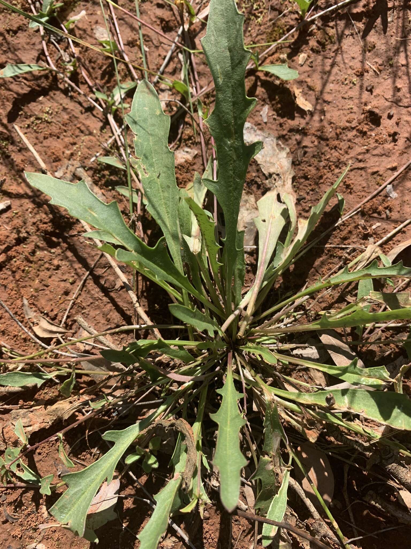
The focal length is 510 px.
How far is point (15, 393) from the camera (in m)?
0.352
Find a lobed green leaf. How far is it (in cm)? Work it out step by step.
Position in the image: (228, 444)
Edge pixels: (228, 371), (229, 511)
Size in pixels = sqrt((229 - 228)^2 + (511 - 371)^2) = 140 px
Real size ≈ 6.9 cm
Depth = focal length * real size / size in pixels = 510 * 6.9 / 140 = 25.1 cm
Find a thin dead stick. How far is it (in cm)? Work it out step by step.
Position in the image: (105, 334)
Edge pixels: (16, 358), (182, 325)
Size in pixels = sqrt((182 - 16)^2 + (358 - 325)^2) = 169 px
Real size ≈ 10.3 cm
Depth = focal length * real size / size in pixels = 510 * 10.3 / 169 = 31.1 cm
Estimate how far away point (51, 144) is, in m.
0.380
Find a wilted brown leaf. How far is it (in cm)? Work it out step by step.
Position in the image: (41, 323)
Edge pixels: (23, 308), (57, 335)
Size in pixels = sqrt((57 - 23)^2 + (335 - 308)^2) = 43 px
Real size ≈ 3.0 cm
Depth = focal length * real size / size in pixels = 510 * 3.0 / 43 = 35.6 cm
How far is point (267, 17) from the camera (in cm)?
39.7
